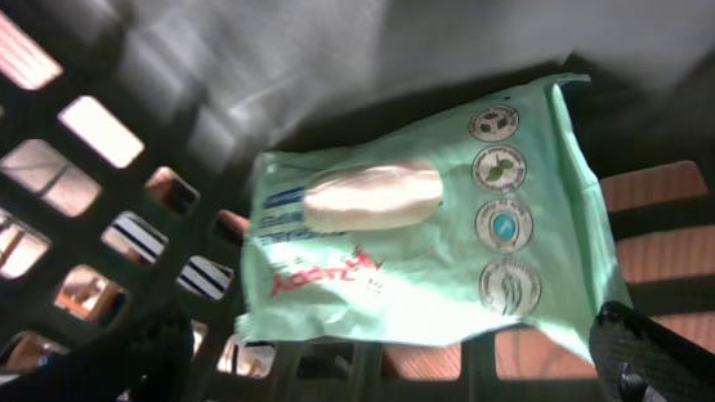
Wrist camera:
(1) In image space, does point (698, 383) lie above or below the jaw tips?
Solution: below
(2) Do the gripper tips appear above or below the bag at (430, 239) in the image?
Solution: below
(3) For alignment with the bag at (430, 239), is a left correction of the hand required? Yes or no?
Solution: no
